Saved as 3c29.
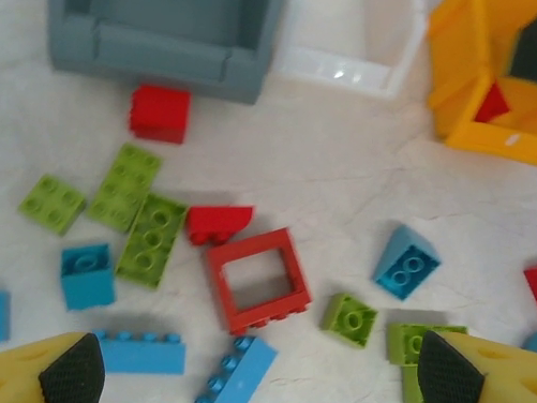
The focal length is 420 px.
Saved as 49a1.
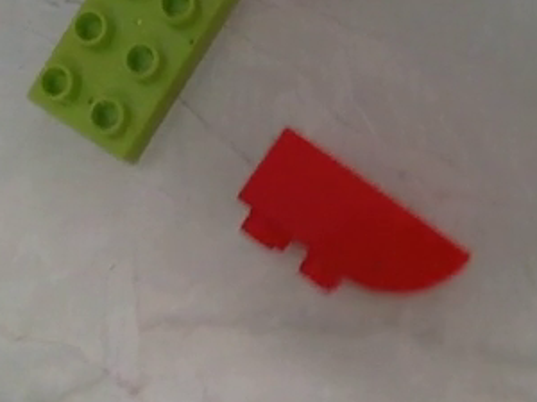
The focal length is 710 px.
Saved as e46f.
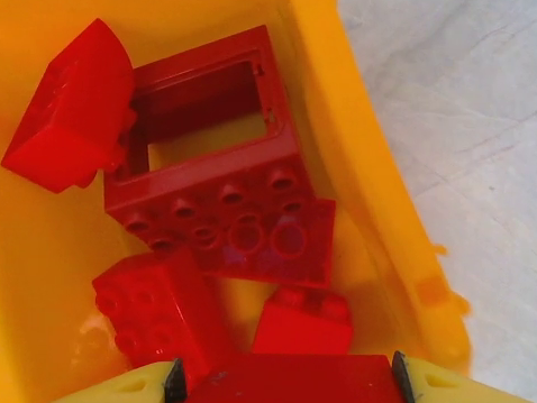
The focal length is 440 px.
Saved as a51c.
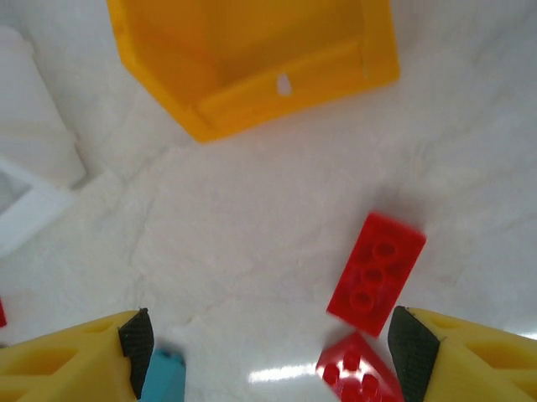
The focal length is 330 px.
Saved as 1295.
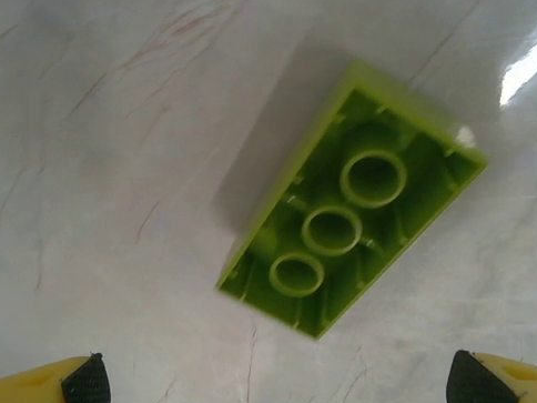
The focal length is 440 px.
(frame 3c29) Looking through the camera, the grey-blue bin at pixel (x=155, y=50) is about 0.294 meters away.
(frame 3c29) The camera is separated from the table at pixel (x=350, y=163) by 0.384 meters.
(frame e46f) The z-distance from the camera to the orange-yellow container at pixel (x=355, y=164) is 0.107 meters.
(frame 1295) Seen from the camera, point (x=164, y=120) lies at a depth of 0.116 meters.
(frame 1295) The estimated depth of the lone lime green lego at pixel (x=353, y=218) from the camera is 0.096 meters.
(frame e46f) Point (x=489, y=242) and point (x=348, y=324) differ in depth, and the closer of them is point (x=348, y=324).
